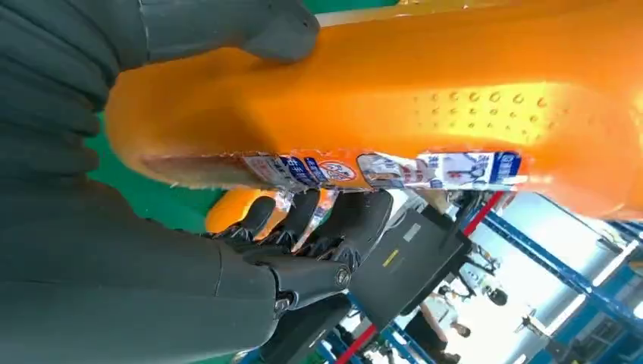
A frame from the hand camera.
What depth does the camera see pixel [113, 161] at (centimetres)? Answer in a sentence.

That's 27.7 cm.

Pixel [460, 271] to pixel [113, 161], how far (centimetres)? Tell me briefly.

Somewhere around 377.5 cm.

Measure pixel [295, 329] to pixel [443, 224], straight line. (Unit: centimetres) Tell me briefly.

Straight line: 54.3 cm.

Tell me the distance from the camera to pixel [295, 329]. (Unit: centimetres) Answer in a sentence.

Pixel [295, 329] sits about 88.6 cm away.

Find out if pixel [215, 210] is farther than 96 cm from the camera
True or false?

False

